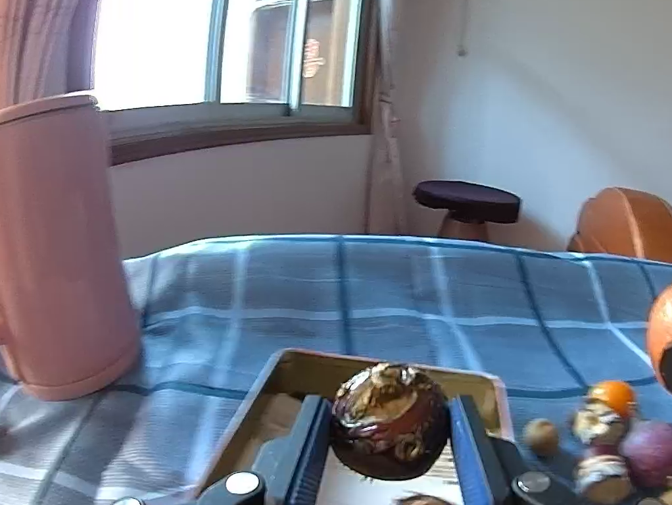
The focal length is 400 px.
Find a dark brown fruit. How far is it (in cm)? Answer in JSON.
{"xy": [391, 425], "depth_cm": 11.2}
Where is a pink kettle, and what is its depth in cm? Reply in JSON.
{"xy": [88, 330], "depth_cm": 24.8}
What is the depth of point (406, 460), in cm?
11.1
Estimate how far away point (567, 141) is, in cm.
212.8
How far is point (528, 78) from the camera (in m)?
2.058
